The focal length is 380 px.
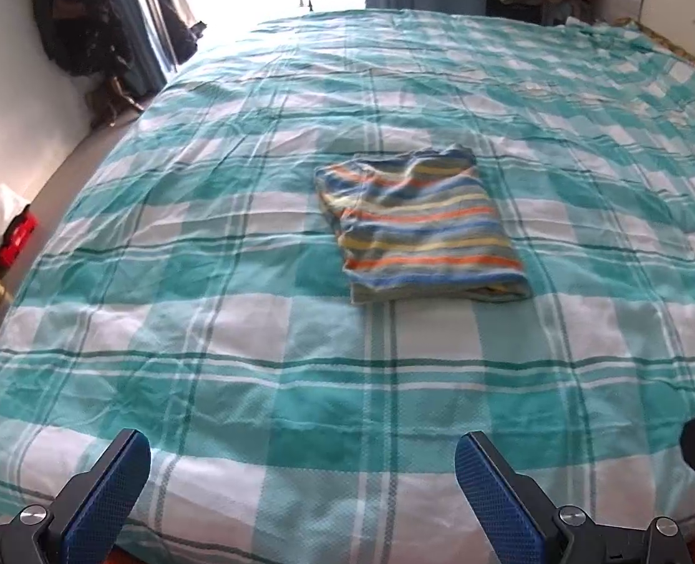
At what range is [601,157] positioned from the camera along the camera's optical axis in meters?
0.570

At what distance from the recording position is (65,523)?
5.5 centimetres

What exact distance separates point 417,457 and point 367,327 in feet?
0.405

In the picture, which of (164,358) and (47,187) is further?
(47,187)

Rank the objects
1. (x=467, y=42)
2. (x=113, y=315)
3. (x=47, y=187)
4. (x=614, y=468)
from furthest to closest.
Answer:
(x=47, y=187), (x=467, y=42), (x=113, y=315), (x=614, y=468)

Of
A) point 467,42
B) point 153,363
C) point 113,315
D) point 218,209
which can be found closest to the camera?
point 153,363

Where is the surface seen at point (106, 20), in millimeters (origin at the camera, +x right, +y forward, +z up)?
(-1256, 1476, 1541)

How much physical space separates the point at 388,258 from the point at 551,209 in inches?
10.33

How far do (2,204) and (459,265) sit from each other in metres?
1.840

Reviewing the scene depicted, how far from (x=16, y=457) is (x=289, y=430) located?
283 mm

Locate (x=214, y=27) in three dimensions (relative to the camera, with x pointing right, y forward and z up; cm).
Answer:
(-100.1, 255.8, 215.7)

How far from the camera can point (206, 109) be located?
70.0 centimetres

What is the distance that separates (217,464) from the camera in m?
0.258

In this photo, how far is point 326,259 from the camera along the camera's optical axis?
40.3 cm

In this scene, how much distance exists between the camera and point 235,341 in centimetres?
33.8

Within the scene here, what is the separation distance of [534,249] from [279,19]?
1.451 meters

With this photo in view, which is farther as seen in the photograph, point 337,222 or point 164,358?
point 337,222

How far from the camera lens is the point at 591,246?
415mm

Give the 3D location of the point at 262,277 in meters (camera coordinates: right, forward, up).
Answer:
(-0.088, 0.394, 0.005)

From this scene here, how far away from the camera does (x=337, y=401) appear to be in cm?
29.3

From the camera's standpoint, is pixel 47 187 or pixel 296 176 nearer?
pixel 296 176

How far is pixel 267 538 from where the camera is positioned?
22.2 centimetres

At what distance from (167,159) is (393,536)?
615mm
